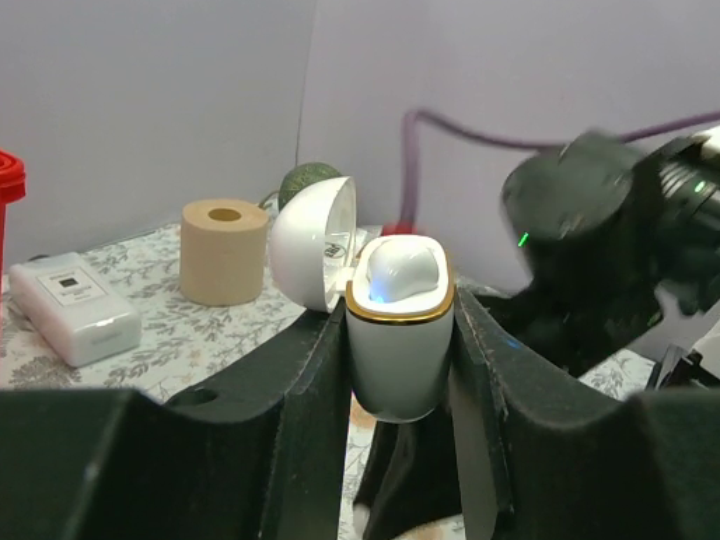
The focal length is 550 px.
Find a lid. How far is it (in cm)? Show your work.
Pixel: (313, 231)
Edge pixels: (312, 185), (312, 308)
Apparent span = 308 - 185 = 123 px
Actual span ~ 2.5 cm
Depth = focal length * actual span / apparent span = 550 * 2.5 / 123 = 11.2 cm
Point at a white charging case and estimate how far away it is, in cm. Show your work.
Pixel: (399, 340)
Edge pixels: (303, 189), (444, 386)
Apparent span = sqrt((444 - 303)**2 + (386 - 189)**2) = 242 px
Actual span ~ 5.0 cm
Depth = focal length * actual span / apparent span = 550 * 5.0 / 242 = 11.4 cm
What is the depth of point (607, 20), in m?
0.736
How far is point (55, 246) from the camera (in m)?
0.753
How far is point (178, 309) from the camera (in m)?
0.670
